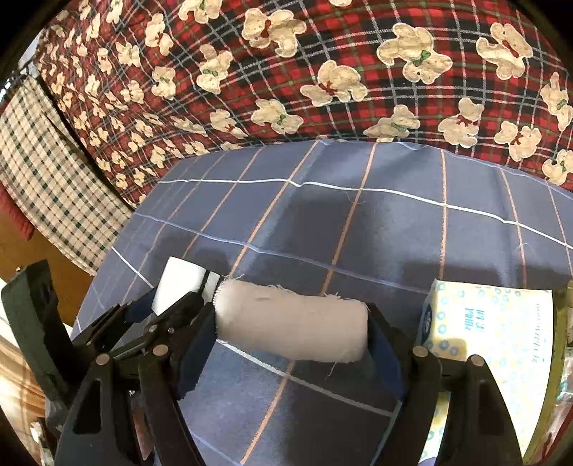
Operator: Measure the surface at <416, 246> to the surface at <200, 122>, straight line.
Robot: 377 mm
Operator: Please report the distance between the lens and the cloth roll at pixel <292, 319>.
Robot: 99 mm
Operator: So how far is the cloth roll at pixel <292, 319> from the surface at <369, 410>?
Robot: 92 mm
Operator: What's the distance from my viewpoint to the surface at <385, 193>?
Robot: 202 mm
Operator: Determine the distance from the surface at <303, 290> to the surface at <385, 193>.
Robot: 126 mm
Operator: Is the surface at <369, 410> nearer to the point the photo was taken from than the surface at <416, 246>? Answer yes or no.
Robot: yes
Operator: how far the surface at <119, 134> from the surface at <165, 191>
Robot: 352 mm
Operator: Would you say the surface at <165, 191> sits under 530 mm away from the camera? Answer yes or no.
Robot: yes
